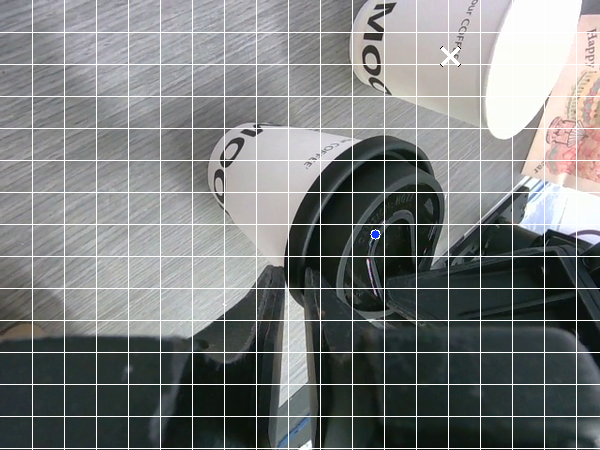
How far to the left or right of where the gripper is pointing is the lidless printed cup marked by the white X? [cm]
8.2 cm right to line up with the lidless printed cup marked by the white X.
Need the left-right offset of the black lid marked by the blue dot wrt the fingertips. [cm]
Close to 3.4 cm right.
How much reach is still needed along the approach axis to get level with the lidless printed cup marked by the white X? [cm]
Around 10.8 cm forward.
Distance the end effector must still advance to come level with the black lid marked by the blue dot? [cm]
1.2 cm forward.
